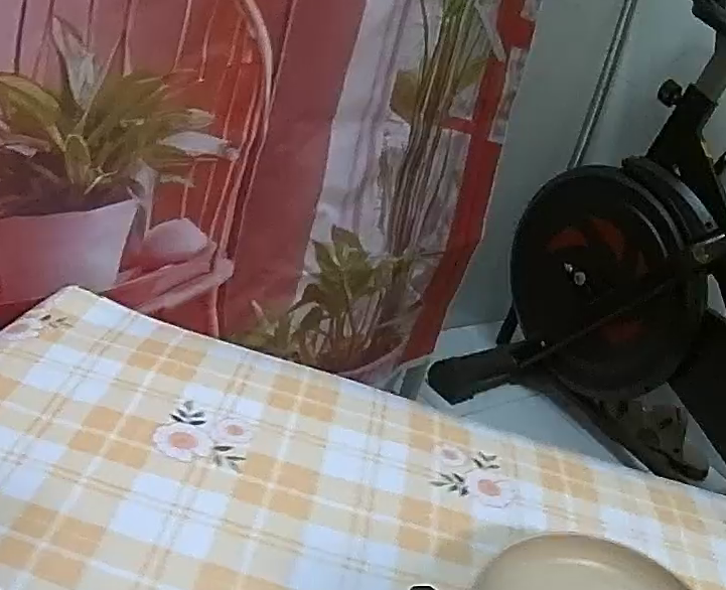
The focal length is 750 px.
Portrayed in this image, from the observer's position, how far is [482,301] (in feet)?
5.89

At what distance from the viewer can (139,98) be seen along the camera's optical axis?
0.60 metres

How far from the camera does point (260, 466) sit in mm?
463

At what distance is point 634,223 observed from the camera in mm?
1420

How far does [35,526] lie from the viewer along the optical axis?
14.32 inches

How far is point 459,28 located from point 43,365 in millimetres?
673

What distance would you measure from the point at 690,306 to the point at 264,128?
96.4 cm

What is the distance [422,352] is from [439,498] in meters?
0.75

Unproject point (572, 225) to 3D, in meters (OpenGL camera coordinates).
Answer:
(0.443, 0.155, -1.544)

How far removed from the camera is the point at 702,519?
0.56 meters

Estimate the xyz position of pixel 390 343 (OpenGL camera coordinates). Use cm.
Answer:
(4.1, -7.2, -112.7)

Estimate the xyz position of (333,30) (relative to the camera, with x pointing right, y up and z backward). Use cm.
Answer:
(-2.0, 27.4, -74.8)

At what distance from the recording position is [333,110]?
807 millimetres

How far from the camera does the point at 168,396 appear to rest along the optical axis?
1.646ft

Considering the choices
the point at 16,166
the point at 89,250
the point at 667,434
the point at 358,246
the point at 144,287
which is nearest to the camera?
the point at 16,166

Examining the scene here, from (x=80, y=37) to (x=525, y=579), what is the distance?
492 millimetres

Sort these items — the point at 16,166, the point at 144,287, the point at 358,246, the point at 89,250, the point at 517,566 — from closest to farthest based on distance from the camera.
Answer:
the point at 517,566 → the point at 16,166 → the point at 89,250 → the point at 144,287 → the point at 358,246

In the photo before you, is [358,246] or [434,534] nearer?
[434,534]

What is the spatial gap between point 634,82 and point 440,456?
1457mm

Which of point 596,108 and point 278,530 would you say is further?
point 596,108

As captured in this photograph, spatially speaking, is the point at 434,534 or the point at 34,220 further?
the point at 34,220

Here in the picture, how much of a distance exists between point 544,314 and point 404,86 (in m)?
0.86

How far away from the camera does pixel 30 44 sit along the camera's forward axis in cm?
50.0
